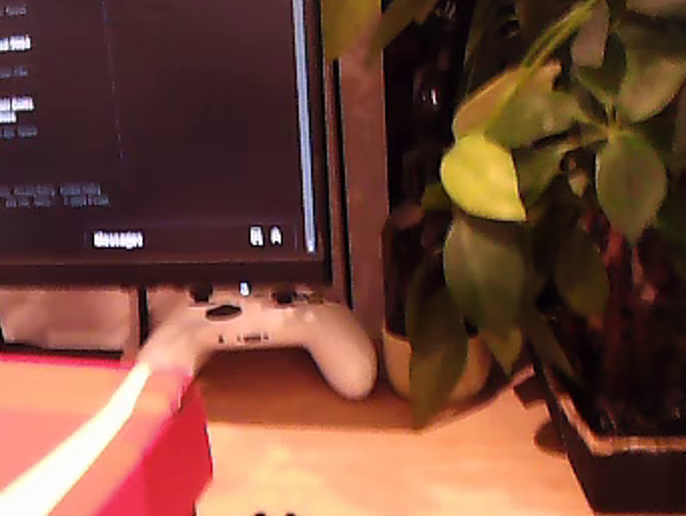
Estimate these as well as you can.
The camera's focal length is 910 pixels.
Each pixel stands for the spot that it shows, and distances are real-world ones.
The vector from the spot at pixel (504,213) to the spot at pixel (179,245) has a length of 163 mm.
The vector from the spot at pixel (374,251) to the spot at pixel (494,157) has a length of 176 mm.
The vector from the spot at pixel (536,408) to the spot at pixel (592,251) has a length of 137 mm.
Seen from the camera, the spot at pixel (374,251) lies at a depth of 597 mm.
